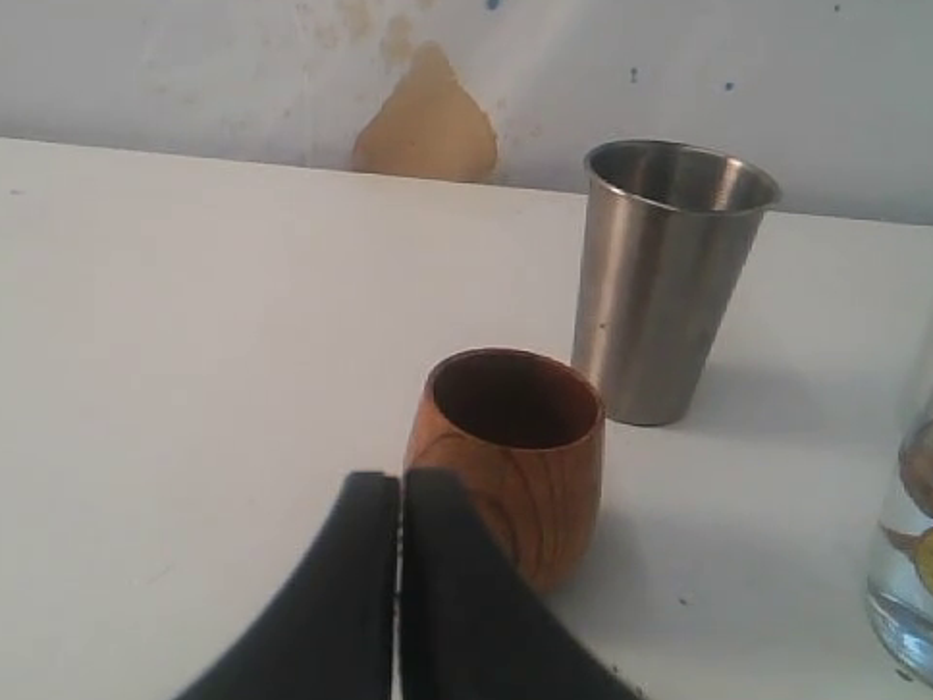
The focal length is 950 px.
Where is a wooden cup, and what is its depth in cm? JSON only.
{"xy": [511, 459], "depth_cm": 31.8}
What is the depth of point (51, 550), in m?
0.37
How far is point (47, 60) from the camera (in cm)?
72.5
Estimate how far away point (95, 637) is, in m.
0.33
